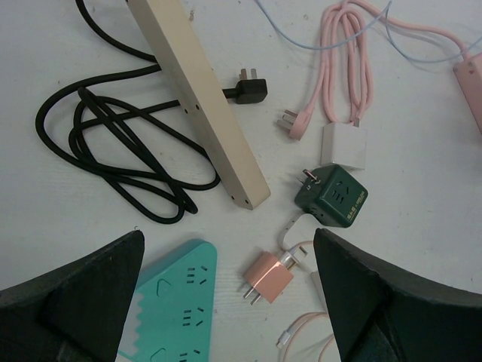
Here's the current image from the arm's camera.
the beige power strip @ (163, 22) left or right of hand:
Left.
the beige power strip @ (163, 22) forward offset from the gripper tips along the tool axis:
0.186 metres.
